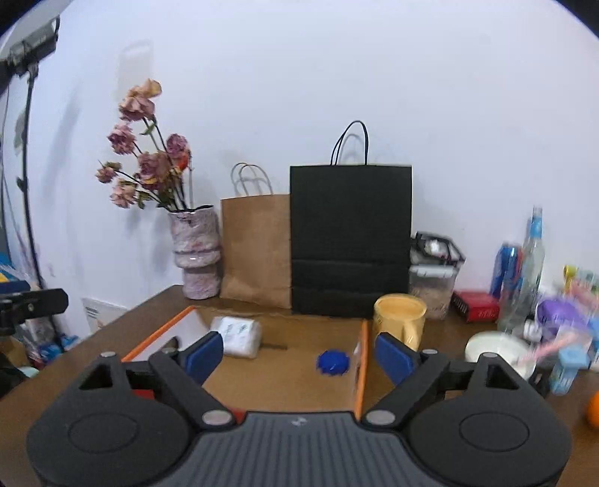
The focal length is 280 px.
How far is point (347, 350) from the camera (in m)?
0.473
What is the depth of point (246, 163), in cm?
68.5
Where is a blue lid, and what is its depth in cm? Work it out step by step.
Pixel: (332, 363)
Endpoints: (315, 362), (350, 362)
Span in the image = 350 - 315 = 35 px
Real span: about 5.7 cm
Distance = focal length * real span / span in the image = 280 * 5.7 / 35 = 45.6 cm
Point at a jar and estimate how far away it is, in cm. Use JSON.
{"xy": [430, 290], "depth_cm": 55.2}
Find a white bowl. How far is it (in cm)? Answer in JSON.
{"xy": [493, 342], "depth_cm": 36.2}
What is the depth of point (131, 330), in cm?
55.4
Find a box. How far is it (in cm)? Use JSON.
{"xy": [284, 374], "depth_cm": 42.9}
